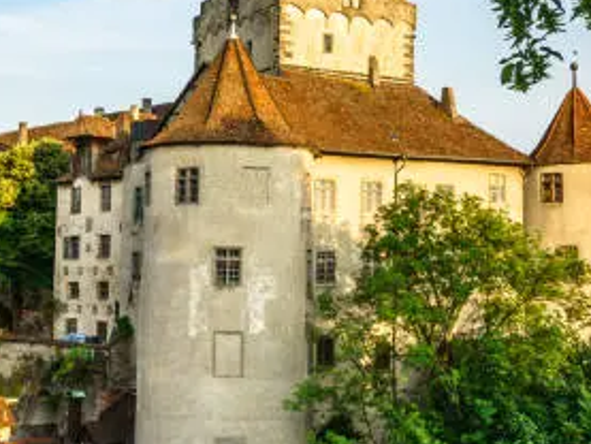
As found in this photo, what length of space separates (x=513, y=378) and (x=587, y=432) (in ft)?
6.42

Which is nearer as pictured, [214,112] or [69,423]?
[214,112]

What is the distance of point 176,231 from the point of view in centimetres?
2343

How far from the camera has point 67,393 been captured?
3327 centimetres

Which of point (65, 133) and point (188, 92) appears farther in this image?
point (65, 133)

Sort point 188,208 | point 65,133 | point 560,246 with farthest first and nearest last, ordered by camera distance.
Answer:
point 65,133, point 560,246, point 188,208

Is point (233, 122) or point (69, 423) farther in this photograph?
point (69, 423)

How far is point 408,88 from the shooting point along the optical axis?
32484 millimetres

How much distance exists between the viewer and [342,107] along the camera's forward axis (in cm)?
2895

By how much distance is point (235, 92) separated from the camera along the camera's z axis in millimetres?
24520

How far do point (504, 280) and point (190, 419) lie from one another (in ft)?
28.6

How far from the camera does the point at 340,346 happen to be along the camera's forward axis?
23.6 meters

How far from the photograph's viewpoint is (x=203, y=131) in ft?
77.4

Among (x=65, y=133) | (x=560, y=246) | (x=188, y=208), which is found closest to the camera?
(x=188, y=208)

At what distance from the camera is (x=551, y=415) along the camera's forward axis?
22.2 metres

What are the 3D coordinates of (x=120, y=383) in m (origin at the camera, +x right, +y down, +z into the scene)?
(-6.34, 5.87, 31.55)

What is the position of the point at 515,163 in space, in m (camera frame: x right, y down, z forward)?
(6.89, -1.86, 29.67)

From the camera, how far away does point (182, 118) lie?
79.0ft

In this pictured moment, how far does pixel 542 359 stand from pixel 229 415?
25.4ft

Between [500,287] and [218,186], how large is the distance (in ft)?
24.8

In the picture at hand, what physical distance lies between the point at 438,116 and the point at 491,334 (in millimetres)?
10199

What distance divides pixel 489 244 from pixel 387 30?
12523 mm

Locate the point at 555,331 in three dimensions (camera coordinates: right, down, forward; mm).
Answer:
(6163, 2653, 22464)
